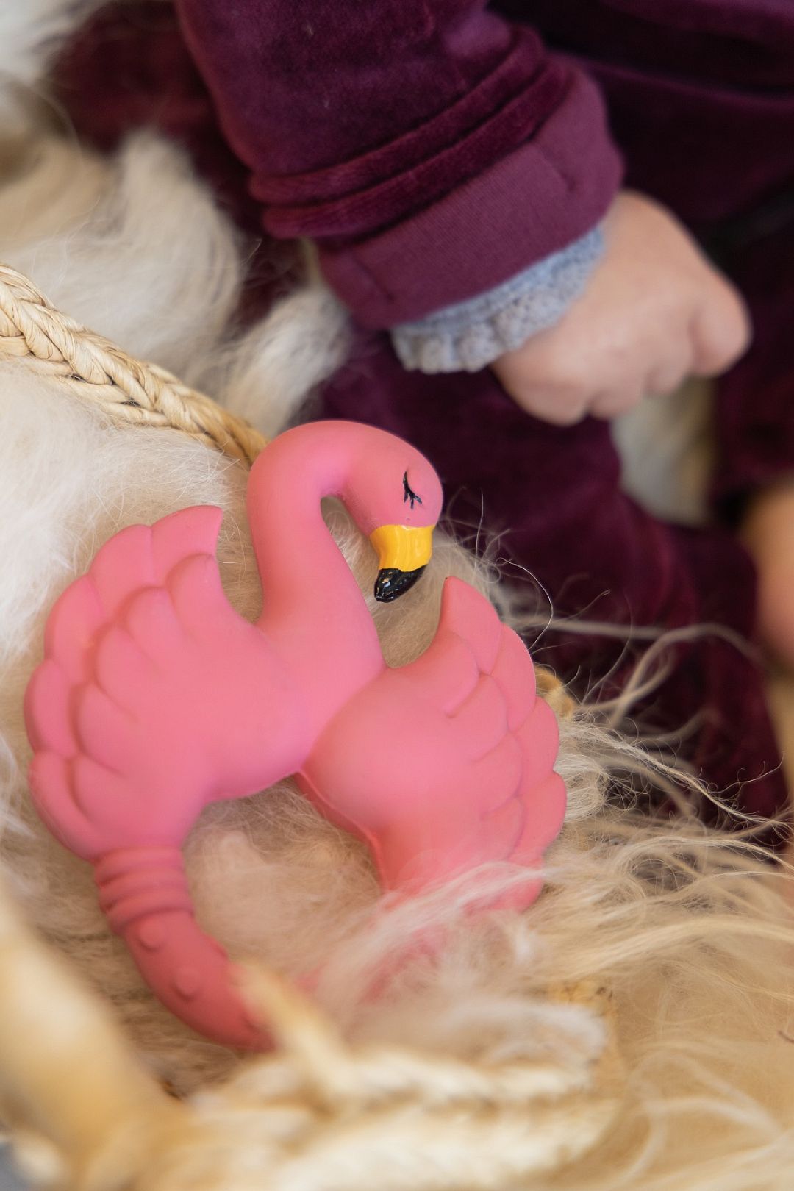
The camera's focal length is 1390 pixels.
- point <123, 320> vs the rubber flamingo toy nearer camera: the rubber flamingo toy
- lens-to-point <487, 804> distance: 24 centimetres
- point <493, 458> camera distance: 32 centimetres
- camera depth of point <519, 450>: 32 centimetres
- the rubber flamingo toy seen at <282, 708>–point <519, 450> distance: 11 centimetres
